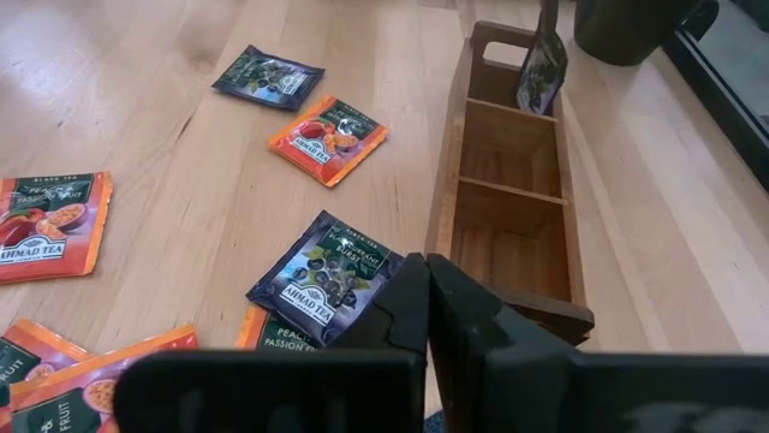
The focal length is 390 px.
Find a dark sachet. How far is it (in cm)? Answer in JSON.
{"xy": [319, 288], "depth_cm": 23.0}
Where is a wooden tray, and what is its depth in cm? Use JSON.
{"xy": [502, 218], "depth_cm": 25.8}
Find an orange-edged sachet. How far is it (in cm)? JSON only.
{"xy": [332, 137], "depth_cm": 30.5}
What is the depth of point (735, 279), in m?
0.27
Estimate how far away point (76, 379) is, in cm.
18.5
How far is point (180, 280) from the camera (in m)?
0.23
